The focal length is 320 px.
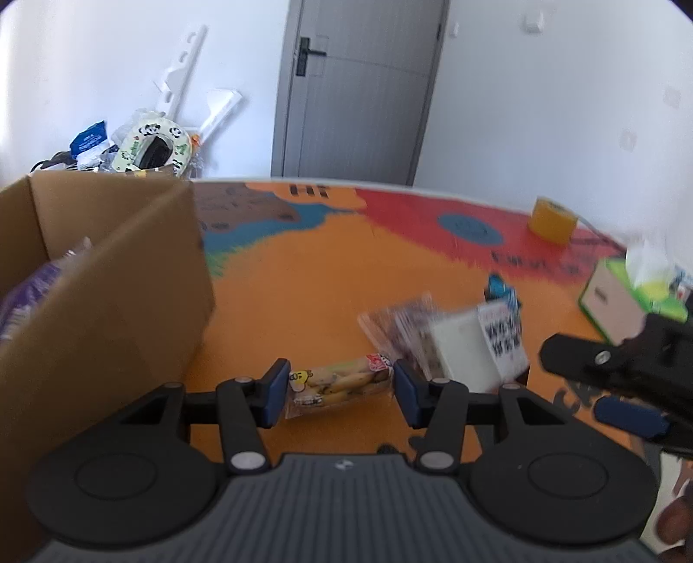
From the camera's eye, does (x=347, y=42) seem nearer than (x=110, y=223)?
No

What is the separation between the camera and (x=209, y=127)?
4.626 ft

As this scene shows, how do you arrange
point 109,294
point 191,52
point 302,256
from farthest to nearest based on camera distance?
point 191,52 → point 302,256 → point 109,294

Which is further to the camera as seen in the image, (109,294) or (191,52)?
(191,52)

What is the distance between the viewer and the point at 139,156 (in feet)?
4.042

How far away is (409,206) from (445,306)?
0.695 ft

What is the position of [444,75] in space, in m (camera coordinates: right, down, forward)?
(0.553, -1.173, 1.414)

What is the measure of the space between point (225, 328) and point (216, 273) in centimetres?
6.6

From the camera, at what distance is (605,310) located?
24.2 centimetres

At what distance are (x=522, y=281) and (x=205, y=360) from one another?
0.305m

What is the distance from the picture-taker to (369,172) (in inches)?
72.74

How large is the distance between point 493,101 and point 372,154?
0.846 metres

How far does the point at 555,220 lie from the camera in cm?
40.9

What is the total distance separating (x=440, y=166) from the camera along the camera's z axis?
155.1cm

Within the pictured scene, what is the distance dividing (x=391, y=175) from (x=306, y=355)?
73.67 inches

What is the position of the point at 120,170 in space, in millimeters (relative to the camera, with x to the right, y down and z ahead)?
(-1091, -587, 1227)

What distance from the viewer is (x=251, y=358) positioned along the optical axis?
0.599 feet

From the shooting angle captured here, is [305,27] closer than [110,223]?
No

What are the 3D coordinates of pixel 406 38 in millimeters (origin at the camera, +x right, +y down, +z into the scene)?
(354, -1391, 1356)

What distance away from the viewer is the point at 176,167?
4.362ft

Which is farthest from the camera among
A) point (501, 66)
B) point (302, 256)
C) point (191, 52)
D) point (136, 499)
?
point (191, 52)

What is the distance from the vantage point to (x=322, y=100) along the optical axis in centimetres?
153.5

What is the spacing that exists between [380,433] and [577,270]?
15.00 inches
